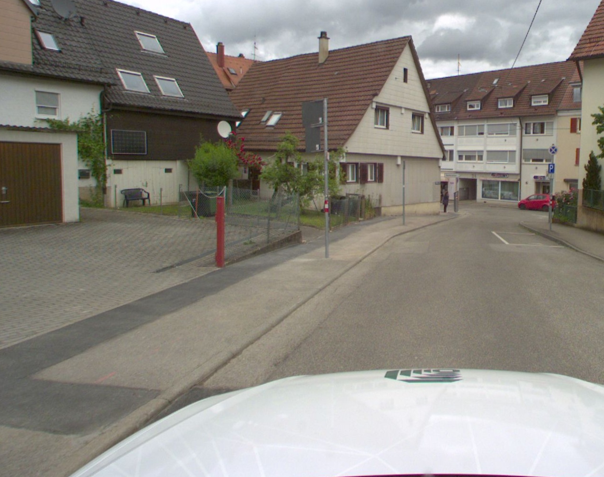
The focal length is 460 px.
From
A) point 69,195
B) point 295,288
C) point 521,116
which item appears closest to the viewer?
point 295,288

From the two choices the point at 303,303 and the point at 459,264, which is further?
the point at 459,264

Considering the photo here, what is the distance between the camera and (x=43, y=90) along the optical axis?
68.1 feet

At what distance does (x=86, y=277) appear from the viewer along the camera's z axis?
28.6ft

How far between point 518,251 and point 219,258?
7.89m

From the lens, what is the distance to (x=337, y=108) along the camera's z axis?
24.8 metres

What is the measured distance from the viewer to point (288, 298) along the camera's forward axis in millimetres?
6957

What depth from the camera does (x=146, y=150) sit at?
24.0m

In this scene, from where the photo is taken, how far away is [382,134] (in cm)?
2444

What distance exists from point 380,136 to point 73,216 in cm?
1494

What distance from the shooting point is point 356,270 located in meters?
9.63

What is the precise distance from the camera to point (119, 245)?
460 inches

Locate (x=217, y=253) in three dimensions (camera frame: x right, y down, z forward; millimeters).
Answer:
(-1441, 251, 9258)

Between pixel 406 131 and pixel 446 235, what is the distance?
426 inches

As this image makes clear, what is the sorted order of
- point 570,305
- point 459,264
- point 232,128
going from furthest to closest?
point 232,128, point 459,264, point 570,305

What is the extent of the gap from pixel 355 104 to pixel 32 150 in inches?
578

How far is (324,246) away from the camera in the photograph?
1326cm

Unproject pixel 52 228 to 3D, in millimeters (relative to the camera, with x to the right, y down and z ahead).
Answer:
(-6156, -354, 13938)

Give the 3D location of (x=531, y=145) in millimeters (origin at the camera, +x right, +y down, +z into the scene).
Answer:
(22648, -8905, 41356)

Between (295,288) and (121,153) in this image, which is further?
(121,153)

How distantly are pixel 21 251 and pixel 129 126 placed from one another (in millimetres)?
13516

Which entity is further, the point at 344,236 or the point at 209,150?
the point at 209,150

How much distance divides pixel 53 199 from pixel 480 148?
41.6m
